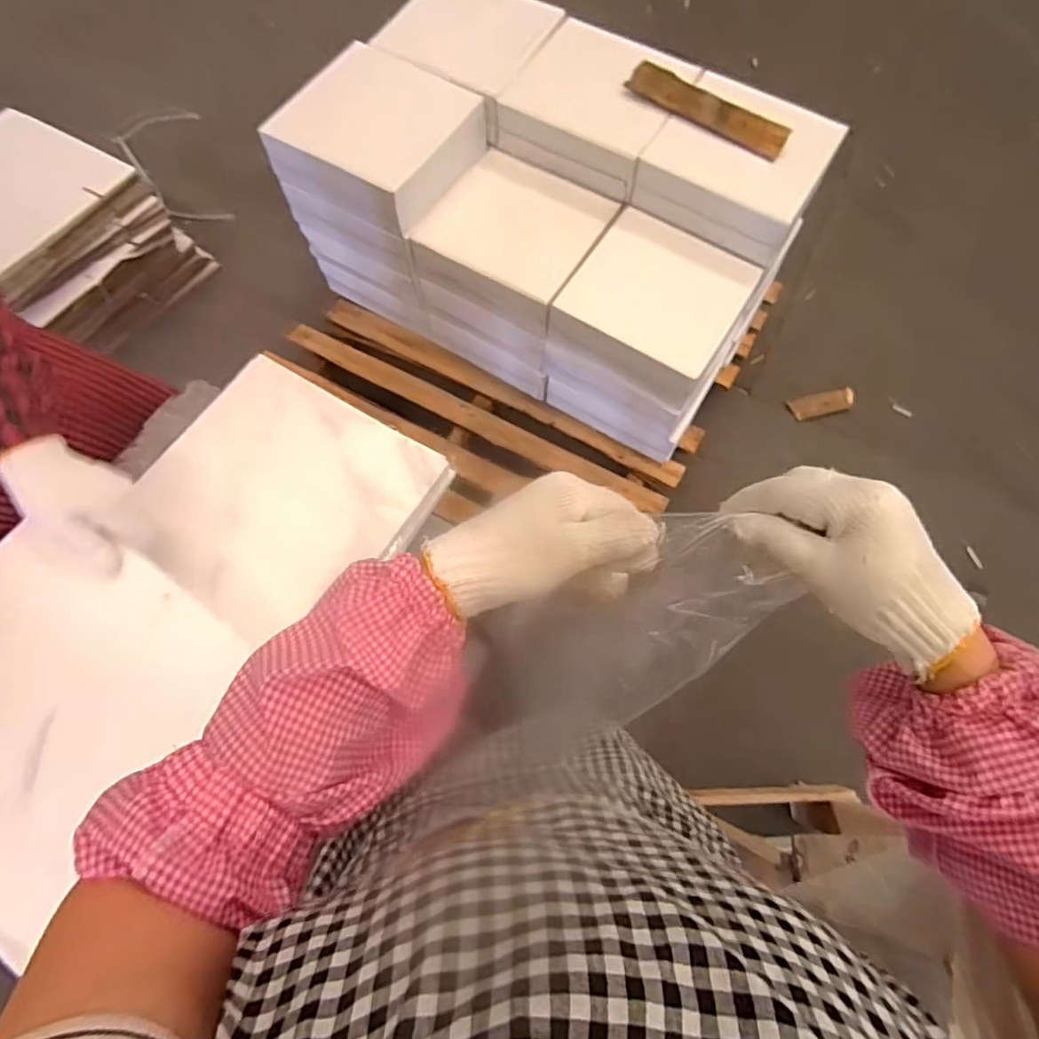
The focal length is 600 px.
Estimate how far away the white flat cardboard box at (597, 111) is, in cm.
124.4
